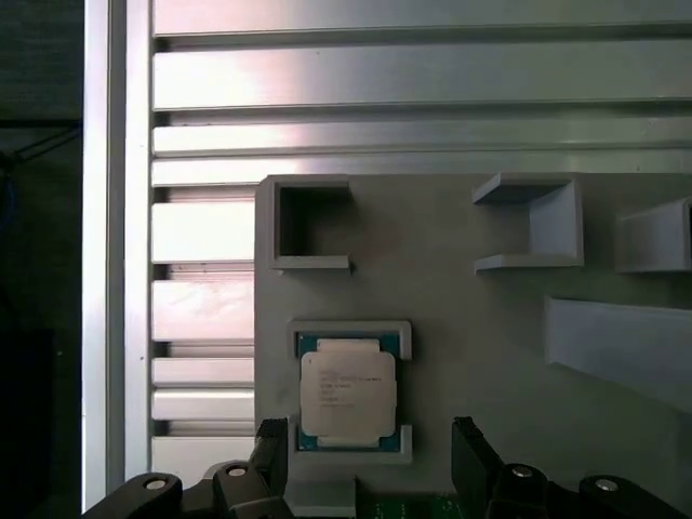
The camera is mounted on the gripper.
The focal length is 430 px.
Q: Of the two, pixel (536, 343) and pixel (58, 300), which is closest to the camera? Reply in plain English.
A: Pixel (536, 343) is nearer.
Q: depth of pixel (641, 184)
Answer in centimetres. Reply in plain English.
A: 21.0 centimetres or so.
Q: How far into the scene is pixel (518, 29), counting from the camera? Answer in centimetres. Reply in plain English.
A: Roughly 22.0 centimetres.
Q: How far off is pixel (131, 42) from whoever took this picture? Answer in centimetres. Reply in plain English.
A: About 22.5 centimetres from the camera.
